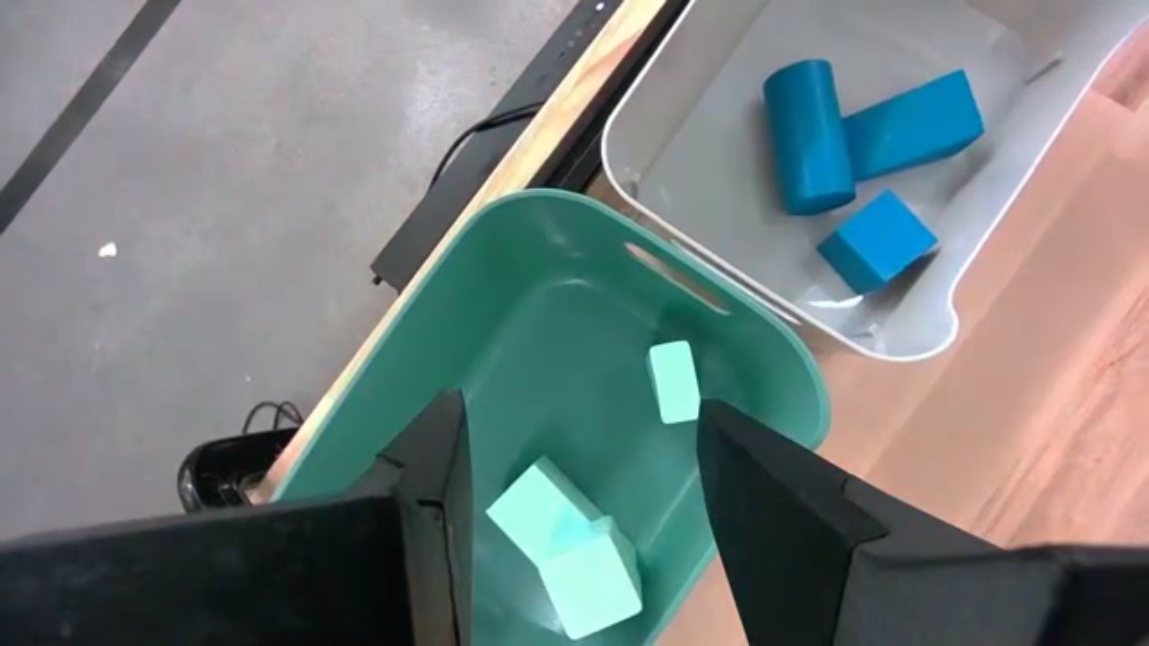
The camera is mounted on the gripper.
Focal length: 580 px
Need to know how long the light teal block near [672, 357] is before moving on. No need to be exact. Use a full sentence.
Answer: At full length, the light teal block near [672, 357] measures close to 3 cm.
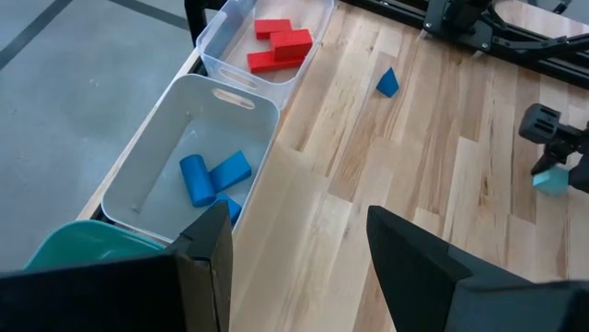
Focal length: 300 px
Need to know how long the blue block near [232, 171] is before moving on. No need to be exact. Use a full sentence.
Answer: At full length, the blue block near [232, 171] measures close to 5 cm.
